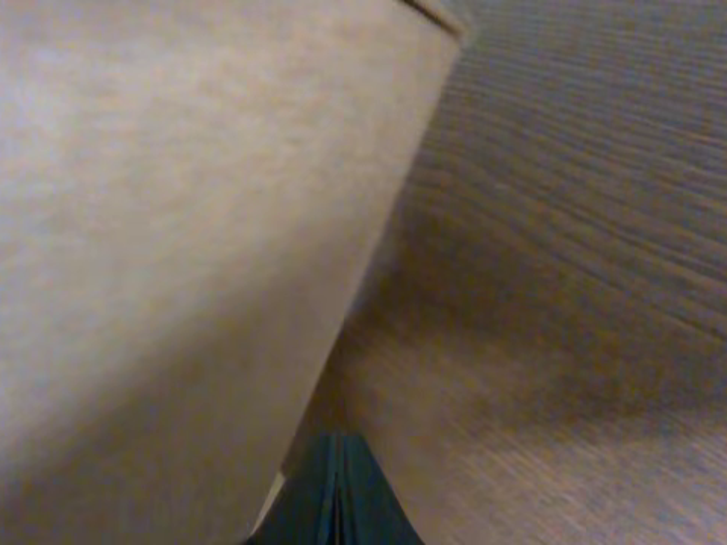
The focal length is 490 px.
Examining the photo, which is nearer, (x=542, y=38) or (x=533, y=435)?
(x=533, y=435)

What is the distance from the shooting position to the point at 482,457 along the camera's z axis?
16.4 cm

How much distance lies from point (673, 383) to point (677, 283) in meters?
0.028

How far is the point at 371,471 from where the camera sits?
0.243ft

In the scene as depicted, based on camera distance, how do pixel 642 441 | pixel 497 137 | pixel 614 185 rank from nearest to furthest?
1. pixel 642 441
2. pixel 614 185
3. pixel 497 137

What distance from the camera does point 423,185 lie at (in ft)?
0.687

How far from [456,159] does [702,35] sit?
0.087 metres

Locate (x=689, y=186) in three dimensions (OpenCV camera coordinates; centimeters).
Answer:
(9.7, -2.5, 14.9)

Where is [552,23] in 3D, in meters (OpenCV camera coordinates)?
(0.073, -0.097, 0.194)

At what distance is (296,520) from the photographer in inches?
2.39

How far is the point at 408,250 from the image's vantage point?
0.671 feet

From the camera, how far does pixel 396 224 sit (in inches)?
8.35

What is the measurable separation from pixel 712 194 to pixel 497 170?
0.069m

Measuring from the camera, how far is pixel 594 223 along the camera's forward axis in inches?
6.42

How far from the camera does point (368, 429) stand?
193 mm

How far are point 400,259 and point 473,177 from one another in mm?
44

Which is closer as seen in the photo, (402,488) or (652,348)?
(652,348)
